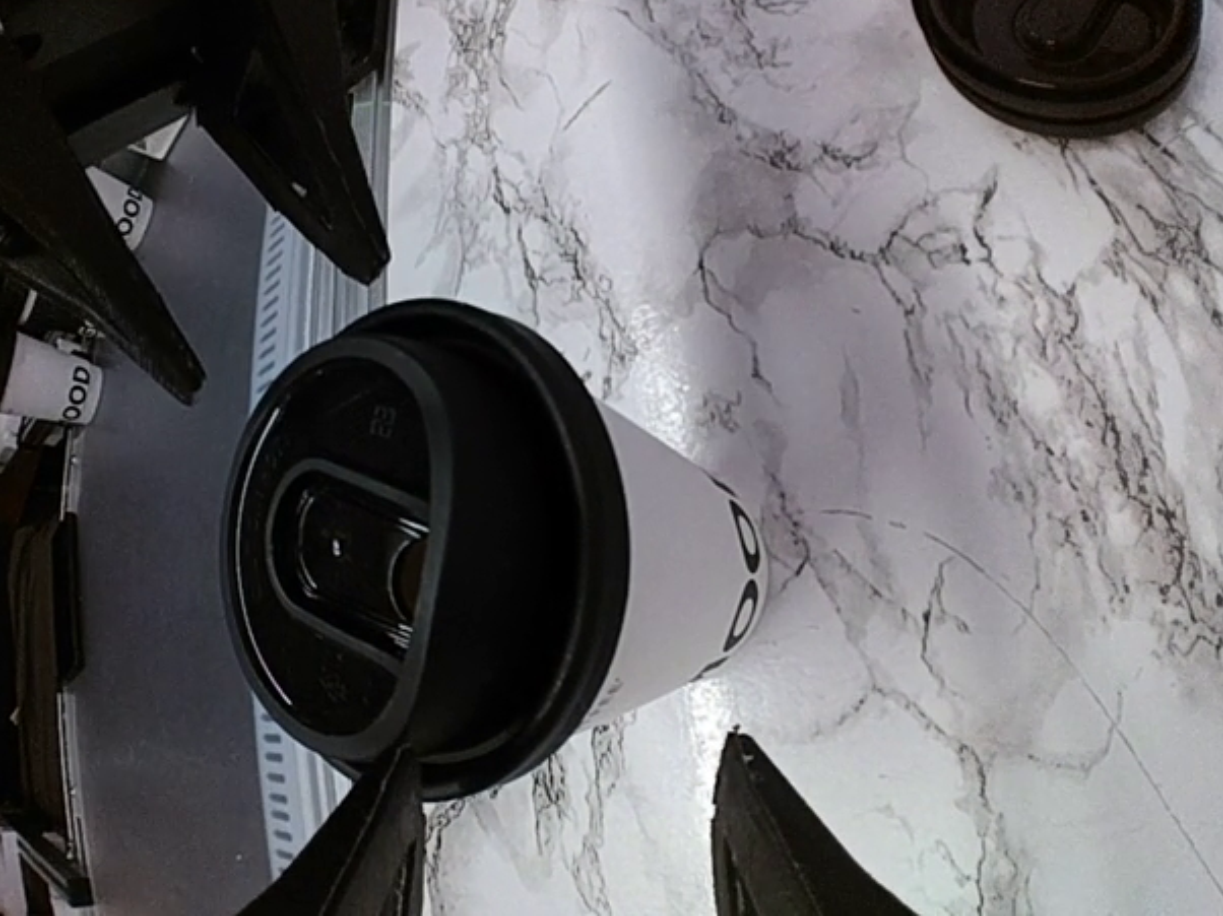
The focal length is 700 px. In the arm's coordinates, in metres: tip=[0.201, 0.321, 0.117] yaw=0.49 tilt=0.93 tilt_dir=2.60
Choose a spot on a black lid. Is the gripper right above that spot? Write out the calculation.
Black lid: pixel (1071, 41)
Going straight down, the gripper lands at: (567, 778)
Gap right in the image ≈ 0.123 m
Gap up in the image ≈ 0.168 m
Image right, in the arm's axes = (cos(yaw), sin(yaw)) = (cos(0.49), sin(0.49)) = (0.882, 0.471)
Image up, in the arm's axes = (-sin(yaw), cos(yaw)) = (-0.471, 0.882)
Move = gap right · image right + gap up · image up = 0.123 · (0.882, 0.471) + 0.168 · (-0.471, 0.882) = (0.029, 0.206) m
Target = tip + move = (0.201, 0.321) + (0.029, 0.206) = (0.230, 0.527) m
Length of the move = √(0.029² + 0.206²) = 0.208 m
Lined up (within 0.02 m)? 0.208 ≥ 0.02, so no
